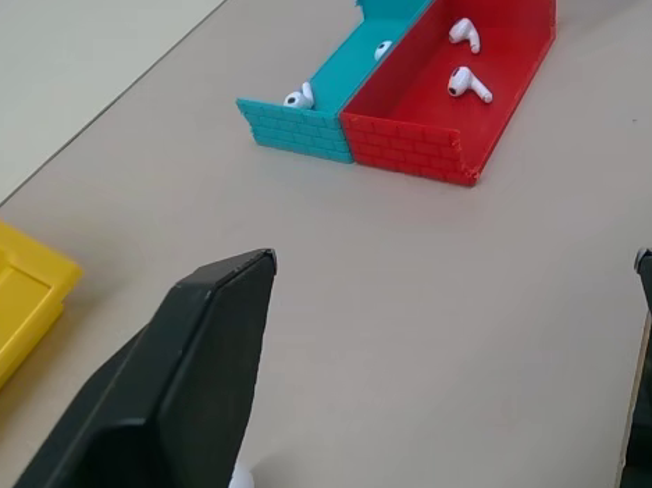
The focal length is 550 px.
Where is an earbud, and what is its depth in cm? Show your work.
Location: (462, 79)
Endpoints: (449, 79), (486, 86)
Apparent size = √((486 − 449)² + (86 − 79)²) = 38 px
Physical size ≈ 2.2 cm
Distance = focal length × physical size ÷ apparent size = 550 × 2.2 ÷ 38 = 31.8 cm
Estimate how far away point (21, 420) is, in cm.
23.7
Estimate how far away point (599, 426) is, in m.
0.193
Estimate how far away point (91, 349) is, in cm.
25.6
